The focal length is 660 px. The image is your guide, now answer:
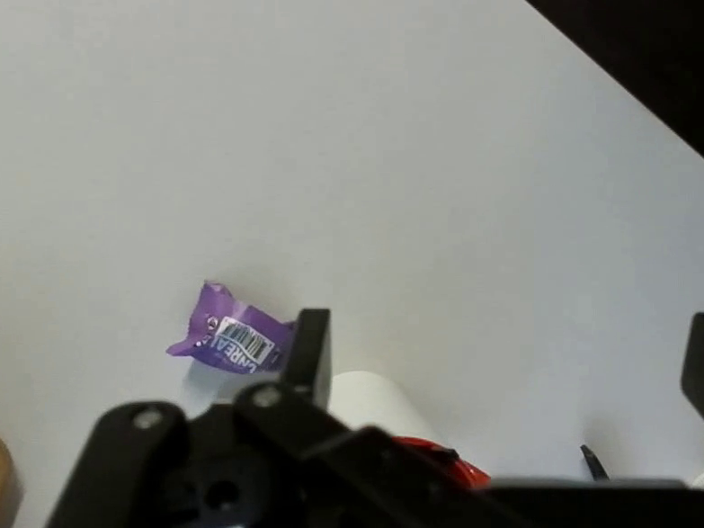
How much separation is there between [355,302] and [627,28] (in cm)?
112.5

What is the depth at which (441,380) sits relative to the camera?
1.281 feet

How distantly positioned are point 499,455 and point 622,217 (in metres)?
0.16

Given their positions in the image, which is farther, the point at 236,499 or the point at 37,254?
the point at 37,254

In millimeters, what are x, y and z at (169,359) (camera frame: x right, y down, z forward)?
(-99, 52, 365)

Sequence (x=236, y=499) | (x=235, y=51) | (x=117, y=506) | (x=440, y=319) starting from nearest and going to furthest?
1. (x=117, y=506)
2. (x=236, y=499)
3. (x=235, y=51)
4. (x=440, y=319)

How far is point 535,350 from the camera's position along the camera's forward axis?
1.297ft

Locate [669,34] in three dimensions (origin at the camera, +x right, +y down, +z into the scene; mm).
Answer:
(616, -445, 1258)

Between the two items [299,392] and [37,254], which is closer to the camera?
[299,392]

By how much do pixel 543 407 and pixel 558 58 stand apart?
0.678 ft

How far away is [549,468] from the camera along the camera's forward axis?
0.41 metres

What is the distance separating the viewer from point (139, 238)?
13.87 inches

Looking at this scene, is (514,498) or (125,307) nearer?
(514,498)

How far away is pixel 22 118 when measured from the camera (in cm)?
33.5

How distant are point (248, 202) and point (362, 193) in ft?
0.20

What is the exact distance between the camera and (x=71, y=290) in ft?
1.16

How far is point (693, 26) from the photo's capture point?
4.135 feet

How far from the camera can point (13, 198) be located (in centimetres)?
34.1

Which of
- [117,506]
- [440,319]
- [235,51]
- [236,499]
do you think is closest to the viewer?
[117,506]

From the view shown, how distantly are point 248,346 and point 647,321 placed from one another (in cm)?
24.4

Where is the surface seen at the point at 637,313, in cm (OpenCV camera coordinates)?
(17.6, 3.1, 40.0)

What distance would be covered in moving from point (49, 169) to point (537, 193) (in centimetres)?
26.2

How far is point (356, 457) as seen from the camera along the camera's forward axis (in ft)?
0.30
